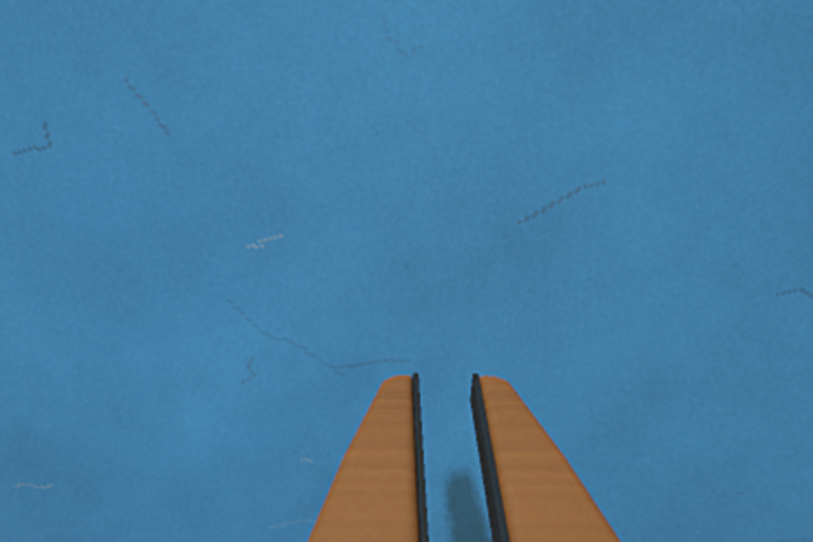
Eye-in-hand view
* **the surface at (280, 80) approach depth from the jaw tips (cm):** 2.3
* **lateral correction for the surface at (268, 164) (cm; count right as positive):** -3.2
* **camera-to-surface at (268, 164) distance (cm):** 11.0
